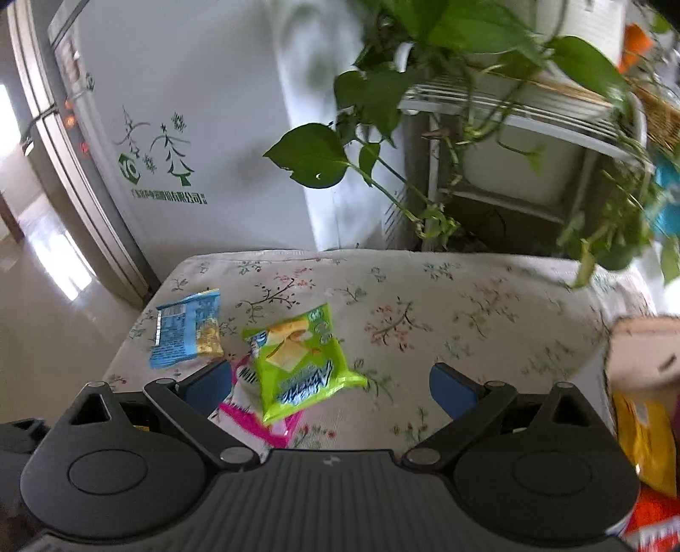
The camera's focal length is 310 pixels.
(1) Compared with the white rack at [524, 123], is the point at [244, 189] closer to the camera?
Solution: No
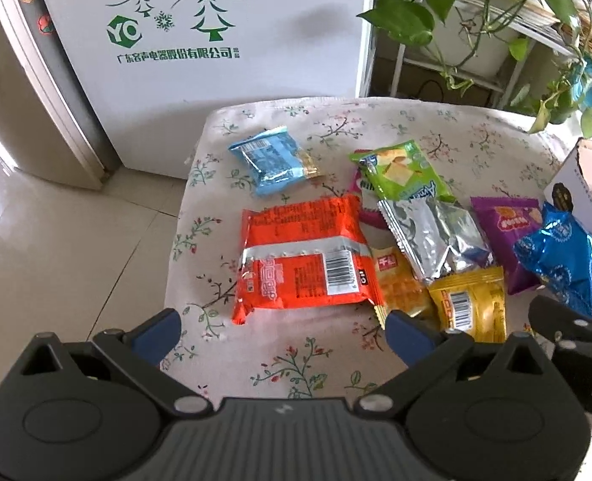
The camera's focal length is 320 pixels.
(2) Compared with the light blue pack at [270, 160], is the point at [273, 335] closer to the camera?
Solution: Yes
